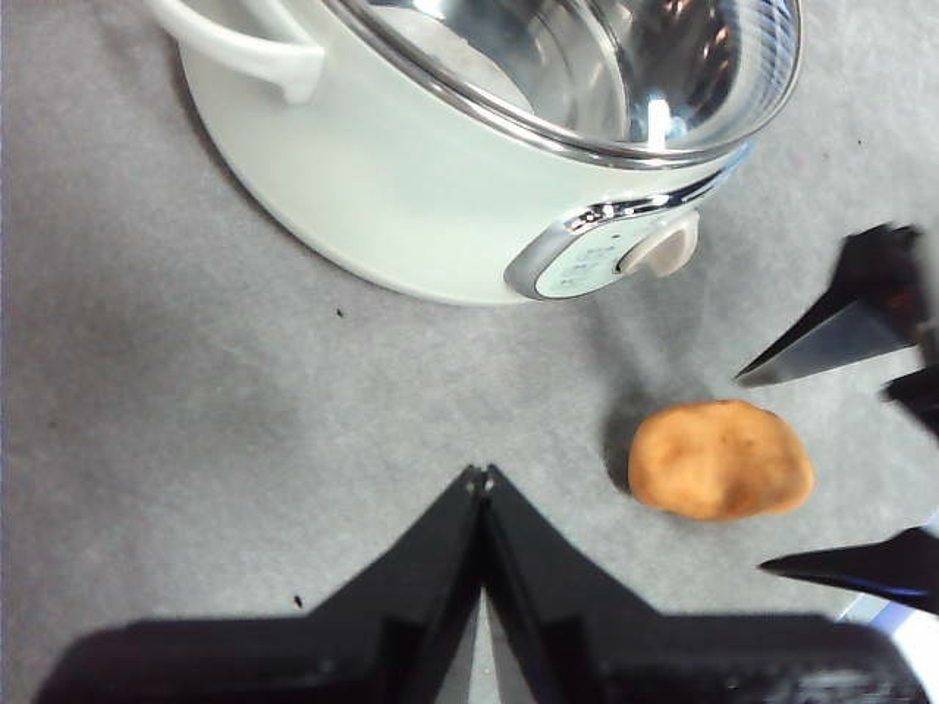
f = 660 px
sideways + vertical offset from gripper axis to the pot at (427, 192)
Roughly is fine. 2 cm to the left, 4 cm up
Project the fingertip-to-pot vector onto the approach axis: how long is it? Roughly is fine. about 13 cm
